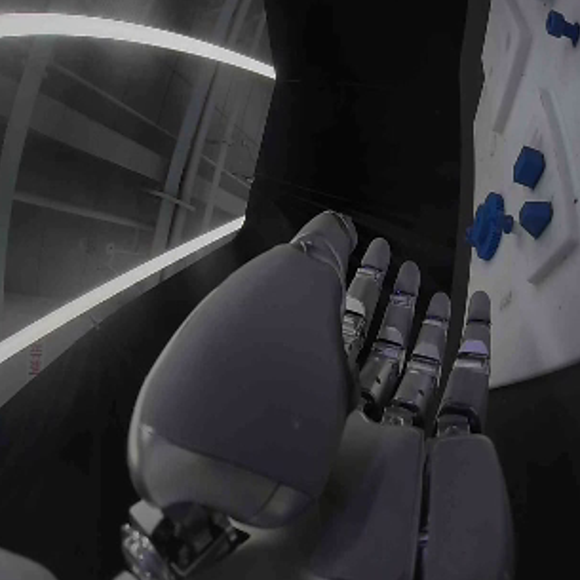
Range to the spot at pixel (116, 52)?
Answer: 140 centimetres
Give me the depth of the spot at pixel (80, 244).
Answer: 187 centimetres
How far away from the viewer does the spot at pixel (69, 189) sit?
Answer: 157 centimetres
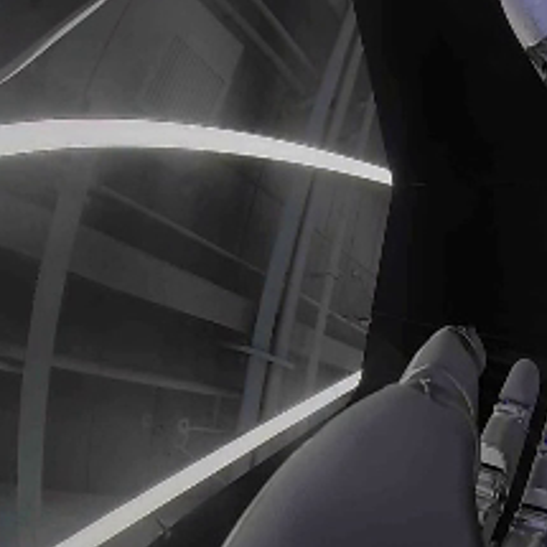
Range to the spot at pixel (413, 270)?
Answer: 156 centimetres
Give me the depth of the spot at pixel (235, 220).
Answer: 258 centimetres
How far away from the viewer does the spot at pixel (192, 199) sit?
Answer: 237 centimetres
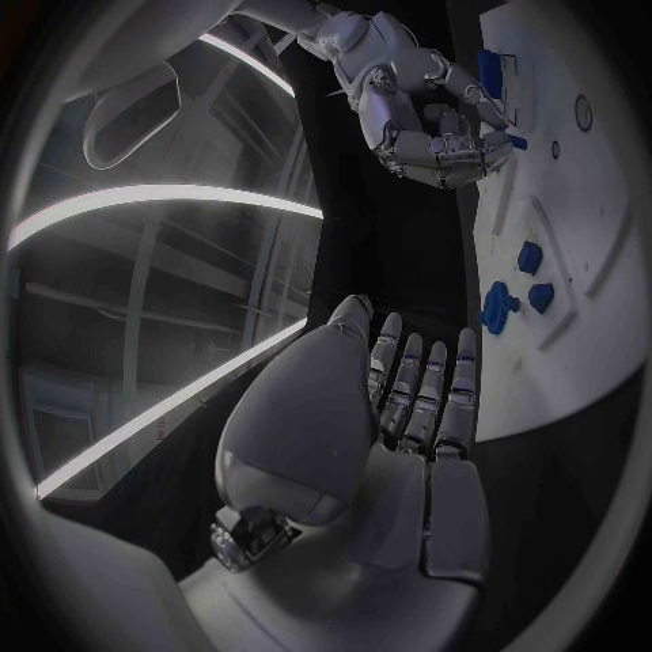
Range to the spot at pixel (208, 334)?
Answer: 214 centimetres
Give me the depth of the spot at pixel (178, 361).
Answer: 186 centimetres
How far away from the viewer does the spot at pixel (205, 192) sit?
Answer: 106 centimetres
